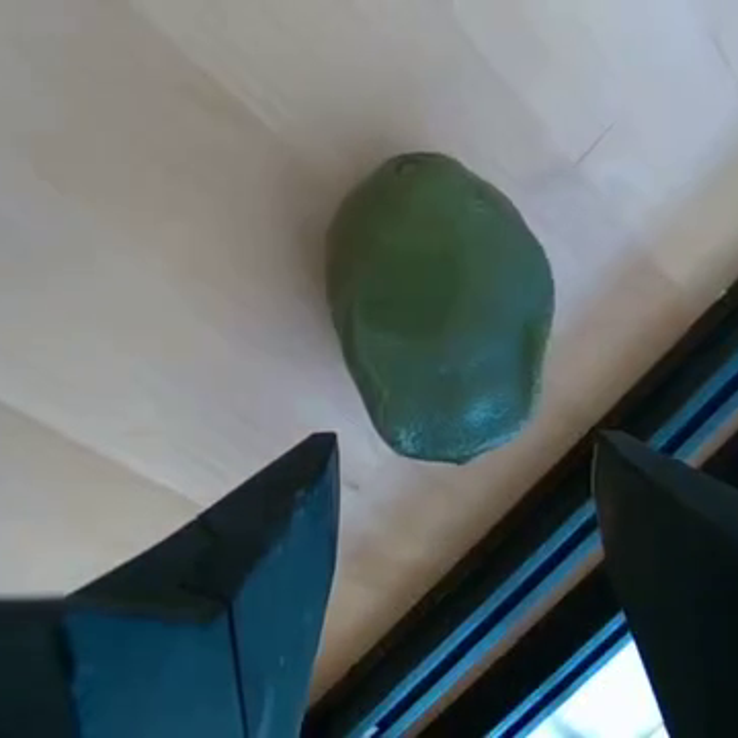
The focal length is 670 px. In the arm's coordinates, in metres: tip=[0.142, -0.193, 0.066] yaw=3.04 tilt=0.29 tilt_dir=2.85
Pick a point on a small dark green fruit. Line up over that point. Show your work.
Small dark green fruit: pixel (441, 304)
Spot straight below the gripper: (385, 387)
Offset right in the picture ≈ 0.011 m
Offset up in the picture ≈ 0.018 m
Picture right, in the arm's axes = (cos(yaw), sin(yaw)) = (cos(3.04), sin(3.04)) = (-0.995, 0.101)
Picture up, in the arm's axes = (-sin(yaw), cos(yaw)) = (-0.101, -0.995)
Move = offset right · picture right + offset up · picture up = 0.011 · (-0.995, 0.101) + 0.018 · (-0.101, -0.995) = (-0.013, -0.017) m
Target = tip + move = (0.142, -0.193) + (-0.013, -0.017) = (0.129, -0.210) m
Length of the move = √((-0.013)² + (-0.017)²) = 0.021 m
Lined up before the move (within 0.02 m)? 0.021 ≥ 0.02, so no
